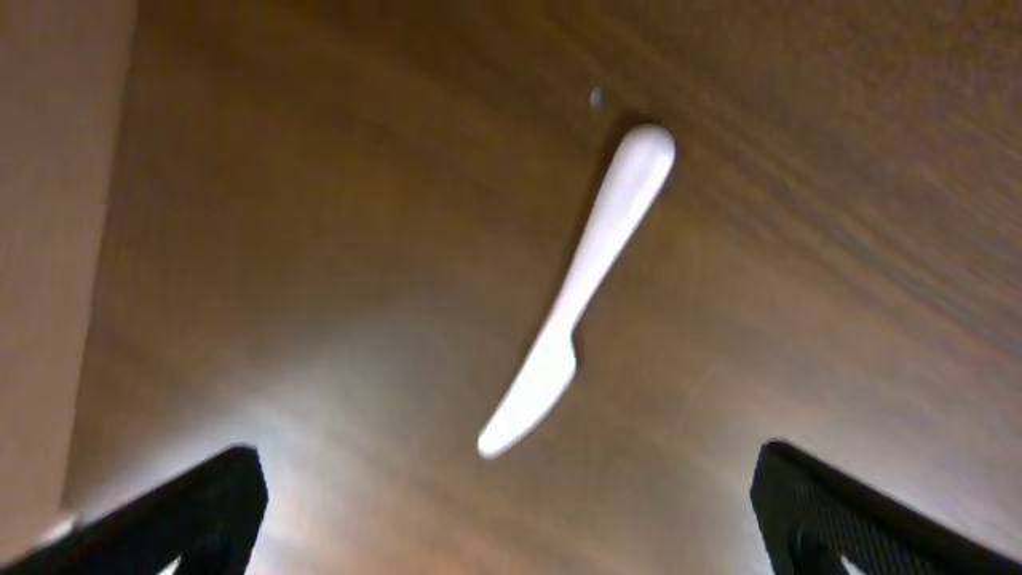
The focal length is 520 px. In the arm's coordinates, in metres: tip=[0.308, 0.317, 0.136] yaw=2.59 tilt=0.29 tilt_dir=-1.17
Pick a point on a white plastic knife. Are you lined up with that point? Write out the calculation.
White plastic knife: at (578, 288)
Going straight down, the gripper lands at: (587, 276)
Offset right in the picture ~ -0.004 m
Offset up in the picture ~ -0.006 m
Picture right, in the arm's axes = (cos(yaw), sin(yaw)) = (cos(2.59), sin(2.59)) = (-0.852, 0.524)
Picture up, in the arm's axes = (-sin(yaw), cos(yaw)) = (-0.524, -0.852)
Move = offset right * picture right + offset up * picture up = -0.004 * (-0.852, 0.524) + (-0.006) * (-0.524, -0.852) = (0.007, 0.003) m
New position = tip + move = (0.308, 0.317) + (0.007, 0.003) = (0.315, 0.320) m
Distance to move = sqrt(0.007**2 + 0.003**2) = 0.008 m
Lined up (within 0.02 m)? 0.008 < 0.02, so yes
